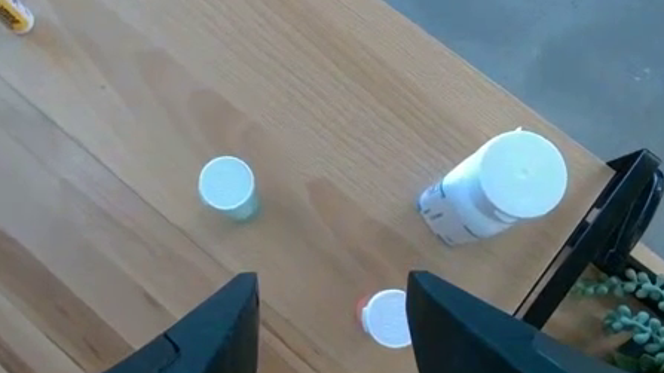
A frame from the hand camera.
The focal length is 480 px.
* **pixel column 398, row 335 vs pixel column 510, row 39 closest:** pixel column 398, row 335
* **pixel column 302, row 164 vs pixel column 487, row 335 closest:** pixel column 487, row 335
* **pixel column 499, row 318 vs pixel column 75, row 42 closest:** pixel column 499, row 318
* **pixel column 128, row 269 camera distance:** 415 mm
* **pixel column 487, row 335–pixel column 302, row 164 distance:** 228 mm
* **distance pixel column 128, row 269 to pixel column 398, row 335:** 290 mm
* **pixel column 499, row 318 to pixel column 510, row 39 dist:** 1444 mm
